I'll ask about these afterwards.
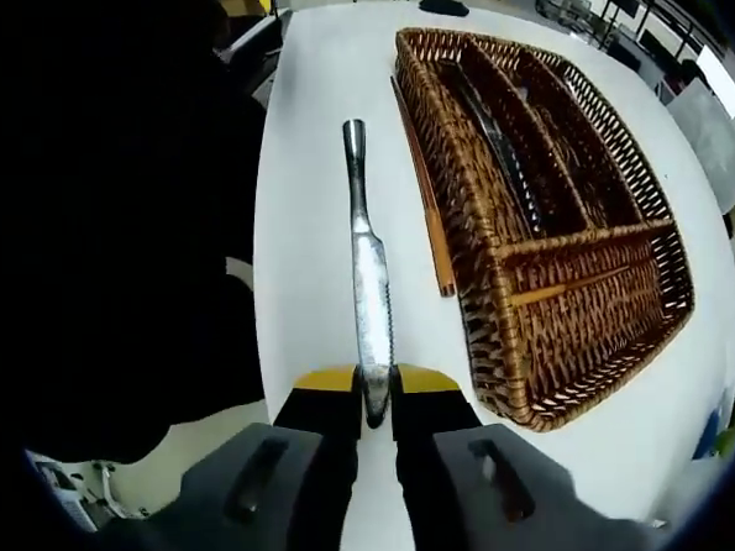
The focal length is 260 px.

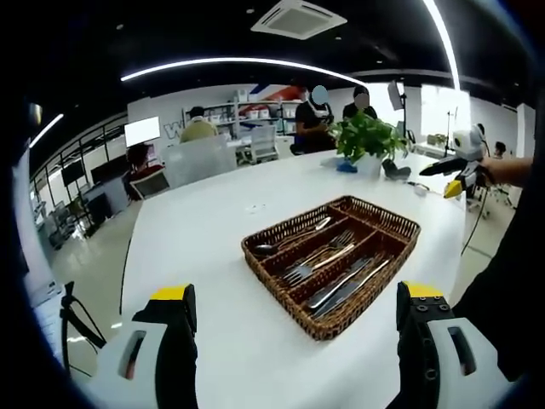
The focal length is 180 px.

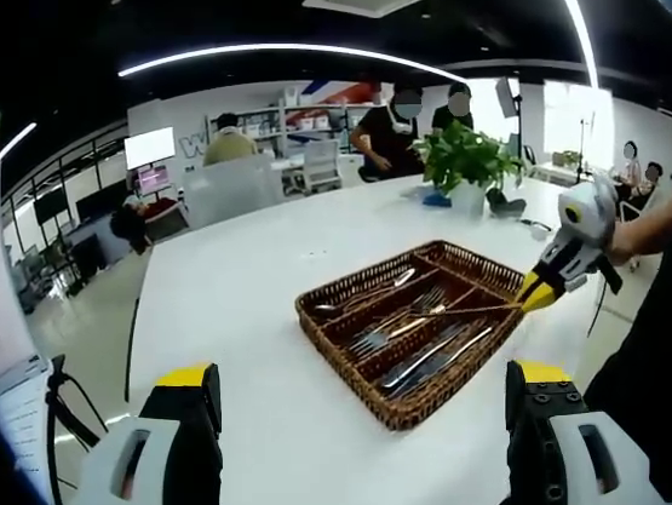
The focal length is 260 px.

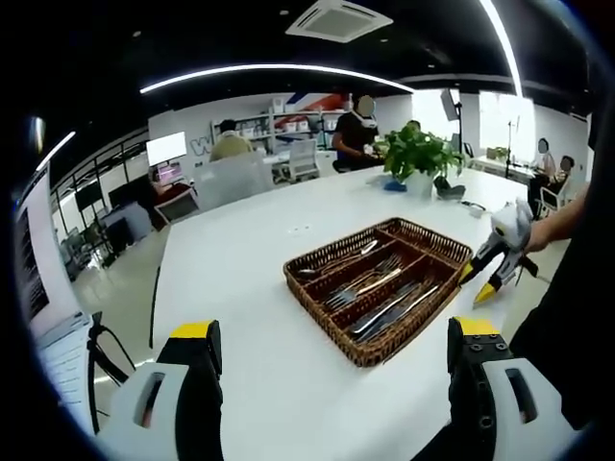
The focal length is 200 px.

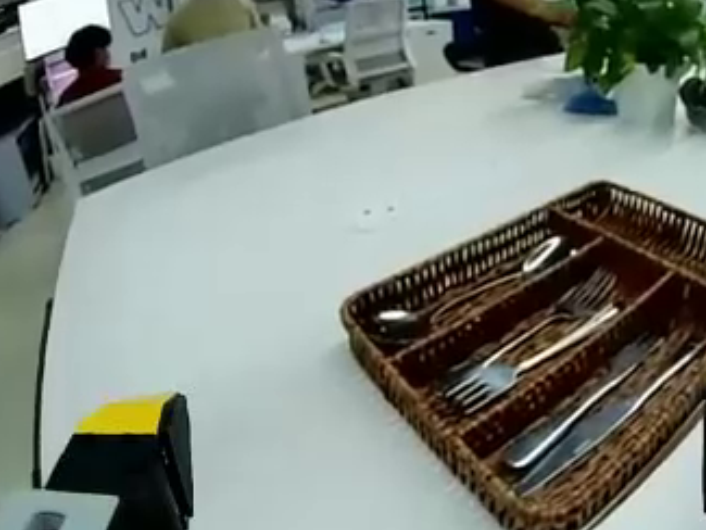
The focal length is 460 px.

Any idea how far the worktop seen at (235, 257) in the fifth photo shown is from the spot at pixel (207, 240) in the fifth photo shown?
8.3cm
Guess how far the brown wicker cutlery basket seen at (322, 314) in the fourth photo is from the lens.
28.4cm
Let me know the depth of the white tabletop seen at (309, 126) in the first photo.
20.0cm
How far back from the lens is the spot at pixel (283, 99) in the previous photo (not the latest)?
438.5cm
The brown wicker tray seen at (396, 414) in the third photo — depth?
21.0cm
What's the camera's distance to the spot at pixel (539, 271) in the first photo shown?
15.5cm
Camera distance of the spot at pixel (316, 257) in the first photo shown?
16.6cm
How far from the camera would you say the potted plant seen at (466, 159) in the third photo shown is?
71.3cm
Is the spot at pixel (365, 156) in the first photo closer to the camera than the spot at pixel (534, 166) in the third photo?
Yes
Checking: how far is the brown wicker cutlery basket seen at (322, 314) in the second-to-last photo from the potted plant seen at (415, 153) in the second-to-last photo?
74.1cm
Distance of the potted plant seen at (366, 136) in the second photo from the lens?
71.4cm
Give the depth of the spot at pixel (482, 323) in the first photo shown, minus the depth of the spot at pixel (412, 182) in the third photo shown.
-124.1cm
